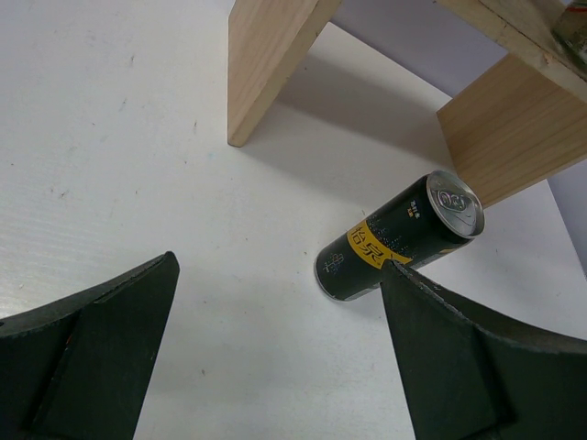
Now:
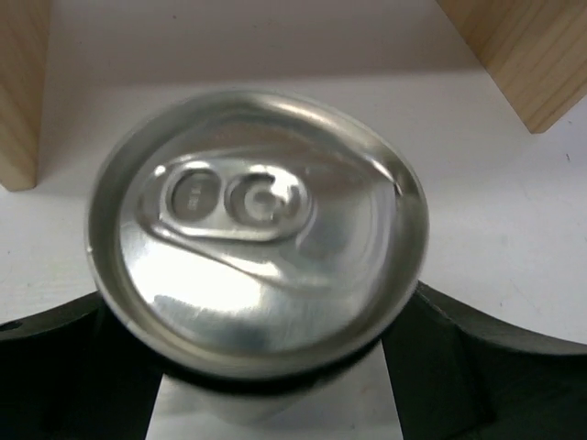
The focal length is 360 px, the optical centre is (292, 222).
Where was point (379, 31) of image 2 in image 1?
[409, 125]
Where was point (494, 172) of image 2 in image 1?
hidden
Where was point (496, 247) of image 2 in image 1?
[447, 264]
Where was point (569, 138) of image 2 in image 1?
[487, 223]
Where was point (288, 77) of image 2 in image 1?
[364, 135]
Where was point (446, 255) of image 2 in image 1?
hidden
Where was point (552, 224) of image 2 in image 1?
[472, 262]
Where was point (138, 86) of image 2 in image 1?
[290, 110]
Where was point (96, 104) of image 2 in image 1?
[269, 112]
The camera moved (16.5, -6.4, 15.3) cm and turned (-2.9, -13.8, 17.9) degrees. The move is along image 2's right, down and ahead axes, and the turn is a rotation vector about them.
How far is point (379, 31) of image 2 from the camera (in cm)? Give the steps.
Match in image 1: (409, 125)
Lens distortion: small
With the camera's turn undone = (409, 125) rotated by (2.9, 13.8, -17.9) degrees = (472, 44)
Parallax in x = 472 − 379 = 93 px
Pixels from centre = 472 − 292 = 180 px
Depth = (focal length × move right − pixels from centre × move ahead) / parallax = (360 × 16.5 − 180 × 15.3) / 93 = (5940 − 2754) / 93 = 3186 / 93 = 34.3 cm
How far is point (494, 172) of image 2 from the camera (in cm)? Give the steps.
Match in image 1: hidden, so can't triangulate
Estimated depth ≈ 27.4 cm
